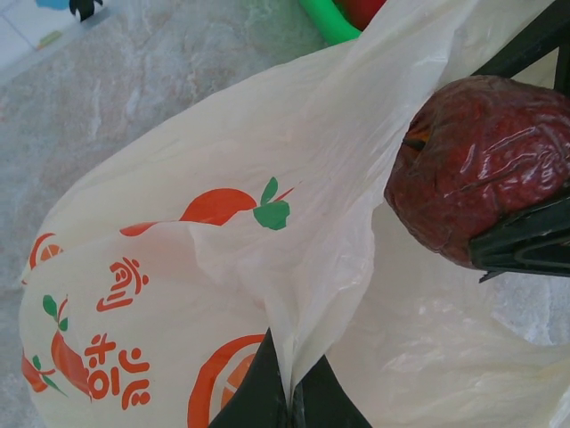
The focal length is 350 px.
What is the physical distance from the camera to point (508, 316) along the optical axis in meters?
0.304

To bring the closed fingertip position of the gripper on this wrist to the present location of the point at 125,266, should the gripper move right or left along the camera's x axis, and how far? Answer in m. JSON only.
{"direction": "left", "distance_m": 0.108}

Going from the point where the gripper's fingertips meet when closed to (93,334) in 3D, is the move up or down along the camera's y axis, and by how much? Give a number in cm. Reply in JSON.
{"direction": "down", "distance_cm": 4.2}

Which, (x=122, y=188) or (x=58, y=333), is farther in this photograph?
(x=122, y=188)

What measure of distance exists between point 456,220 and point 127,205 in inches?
9.13

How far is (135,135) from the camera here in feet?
1.239

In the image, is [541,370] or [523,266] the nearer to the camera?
[523,266]

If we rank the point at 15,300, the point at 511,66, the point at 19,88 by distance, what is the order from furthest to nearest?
1. the point at 19,88
2. the point at 15,300
3. the point at 511,66

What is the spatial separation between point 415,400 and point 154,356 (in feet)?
0.653

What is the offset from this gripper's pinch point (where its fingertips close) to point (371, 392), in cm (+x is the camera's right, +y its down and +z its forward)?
(6.8, 10.7, 17.9)

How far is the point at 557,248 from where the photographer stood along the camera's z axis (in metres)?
0.111

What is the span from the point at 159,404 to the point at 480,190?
0.201m

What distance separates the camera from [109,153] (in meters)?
0.373

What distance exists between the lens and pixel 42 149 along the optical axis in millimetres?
380

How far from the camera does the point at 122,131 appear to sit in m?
0.379

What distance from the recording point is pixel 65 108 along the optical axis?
393mm

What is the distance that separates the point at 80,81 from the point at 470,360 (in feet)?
1.608

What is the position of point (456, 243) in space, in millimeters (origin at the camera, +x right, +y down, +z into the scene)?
(62, 10, 124)

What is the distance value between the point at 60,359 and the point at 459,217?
0.242 m

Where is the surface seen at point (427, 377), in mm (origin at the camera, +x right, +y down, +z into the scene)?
(114, 129, 276)

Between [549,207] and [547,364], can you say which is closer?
[549,207]

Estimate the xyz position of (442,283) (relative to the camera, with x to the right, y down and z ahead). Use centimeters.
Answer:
(13.9, 5.9, 30.5)

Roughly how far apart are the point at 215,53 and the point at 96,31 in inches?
6.12

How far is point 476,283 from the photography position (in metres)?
0.310

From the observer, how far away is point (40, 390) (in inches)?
8.63

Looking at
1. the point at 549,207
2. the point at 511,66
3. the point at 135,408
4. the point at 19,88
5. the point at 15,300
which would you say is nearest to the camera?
the point at 549,207

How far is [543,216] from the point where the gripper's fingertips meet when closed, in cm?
8.4
